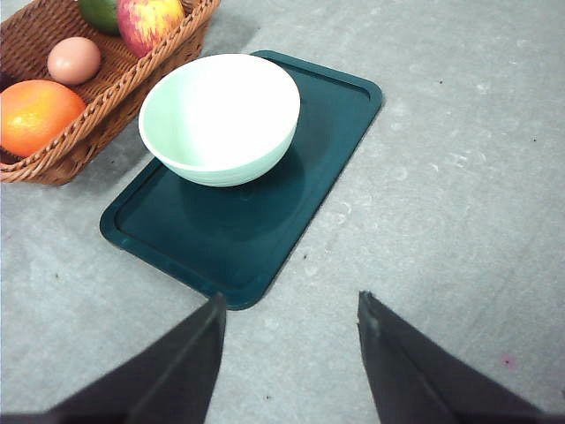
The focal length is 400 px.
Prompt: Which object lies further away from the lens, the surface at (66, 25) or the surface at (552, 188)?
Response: The surface at (66, 25).

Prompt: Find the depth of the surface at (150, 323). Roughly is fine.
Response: 0.30 metres.

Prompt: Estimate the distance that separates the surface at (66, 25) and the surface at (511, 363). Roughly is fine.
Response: 0.55 metres.

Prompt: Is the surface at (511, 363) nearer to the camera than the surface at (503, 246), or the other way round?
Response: The surface at (511, 363).

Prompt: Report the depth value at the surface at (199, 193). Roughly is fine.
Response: 0.36 metres.

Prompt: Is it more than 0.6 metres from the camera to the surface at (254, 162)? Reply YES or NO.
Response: NO.

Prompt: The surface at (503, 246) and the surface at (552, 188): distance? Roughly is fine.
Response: 0.07 metres.

